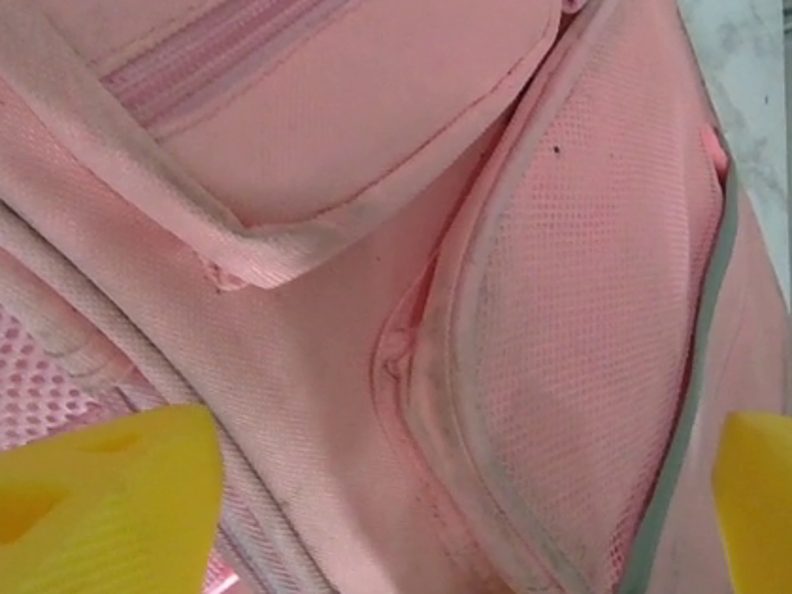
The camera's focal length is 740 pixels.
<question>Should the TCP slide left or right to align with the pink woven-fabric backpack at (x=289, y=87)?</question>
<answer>left</answer>
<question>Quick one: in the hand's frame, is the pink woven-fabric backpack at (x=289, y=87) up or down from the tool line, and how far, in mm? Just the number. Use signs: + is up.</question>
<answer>30</answer>
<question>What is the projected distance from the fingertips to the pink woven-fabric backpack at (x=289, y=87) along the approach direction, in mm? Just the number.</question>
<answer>51</answer>
